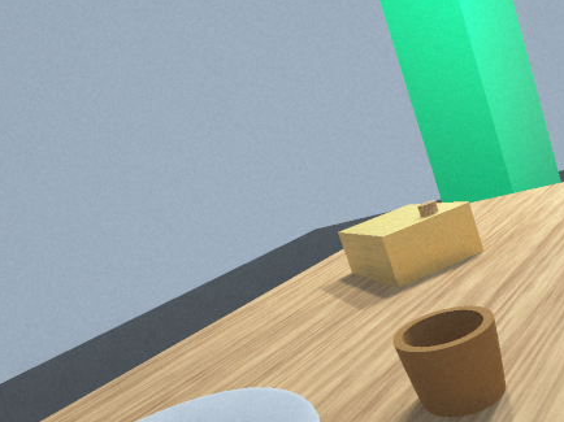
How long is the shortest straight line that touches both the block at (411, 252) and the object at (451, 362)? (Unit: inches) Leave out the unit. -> 7.6
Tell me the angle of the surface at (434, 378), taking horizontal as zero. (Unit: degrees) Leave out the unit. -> 83
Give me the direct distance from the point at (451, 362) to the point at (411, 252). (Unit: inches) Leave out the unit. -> 9.8
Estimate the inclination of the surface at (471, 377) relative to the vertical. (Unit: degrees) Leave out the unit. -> 7
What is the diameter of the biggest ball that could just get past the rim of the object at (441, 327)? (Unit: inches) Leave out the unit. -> 1.6
